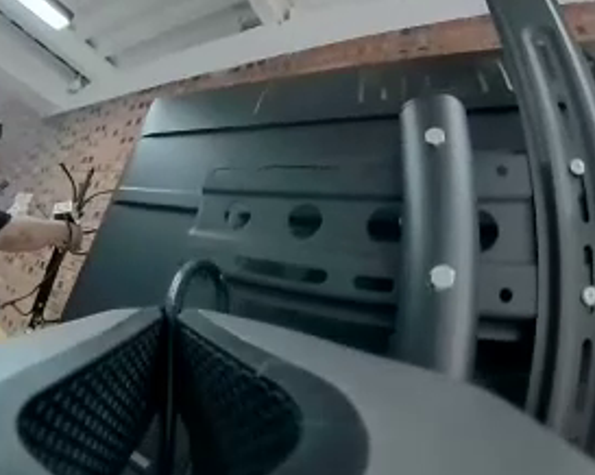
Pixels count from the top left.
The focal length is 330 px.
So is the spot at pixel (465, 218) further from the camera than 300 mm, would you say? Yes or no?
no

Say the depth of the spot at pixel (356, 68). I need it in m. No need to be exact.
around 0.43 m

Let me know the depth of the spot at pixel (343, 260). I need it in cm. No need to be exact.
around 26 cm

